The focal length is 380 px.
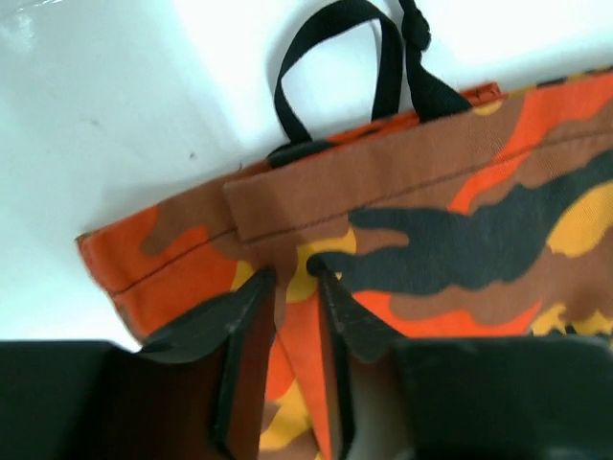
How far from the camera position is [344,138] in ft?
0.462

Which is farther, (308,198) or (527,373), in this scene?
(308,198)

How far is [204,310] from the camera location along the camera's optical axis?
0.150 metres

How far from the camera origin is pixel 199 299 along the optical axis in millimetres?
148

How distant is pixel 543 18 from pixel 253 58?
0.364ft

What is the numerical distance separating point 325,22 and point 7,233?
151mm

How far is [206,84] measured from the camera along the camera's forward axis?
0.458 feet

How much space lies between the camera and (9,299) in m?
0.163

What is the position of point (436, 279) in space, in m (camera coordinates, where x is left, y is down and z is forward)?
(-0.054, 0.019, 0.159)

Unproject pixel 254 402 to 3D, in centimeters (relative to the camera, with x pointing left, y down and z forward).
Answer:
(1.6, 4.8, 10.7)

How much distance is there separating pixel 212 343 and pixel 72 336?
0.133m

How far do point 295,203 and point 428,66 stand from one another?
0.074 metres

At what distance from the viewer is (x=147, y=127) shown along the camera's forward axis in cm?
14.3

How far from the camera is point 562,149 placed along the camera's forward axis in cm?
14.8

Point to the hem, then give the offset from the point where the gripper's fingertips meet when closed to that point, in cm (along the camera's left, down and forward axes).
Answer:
[383,165], offset (-3.3, -4.2, -1.2)

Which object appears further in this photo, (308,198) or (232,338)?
(308,198)

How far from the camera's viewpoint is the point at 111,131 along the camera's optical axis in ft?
0.467
